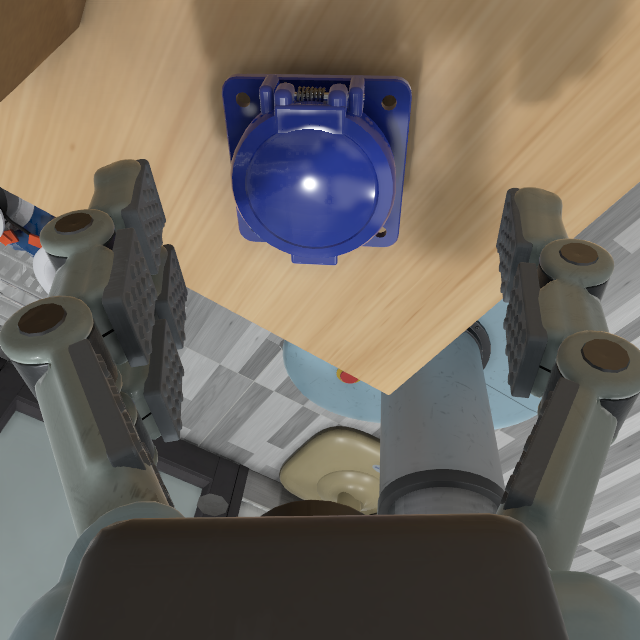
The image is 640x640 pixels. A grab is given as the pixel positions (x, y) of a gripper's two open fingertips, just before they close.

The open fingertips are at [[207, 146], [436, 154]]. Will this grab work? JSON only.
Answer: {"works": true}

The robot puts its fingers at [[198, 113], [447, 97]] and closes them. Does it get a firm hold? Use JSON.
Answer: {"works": true}

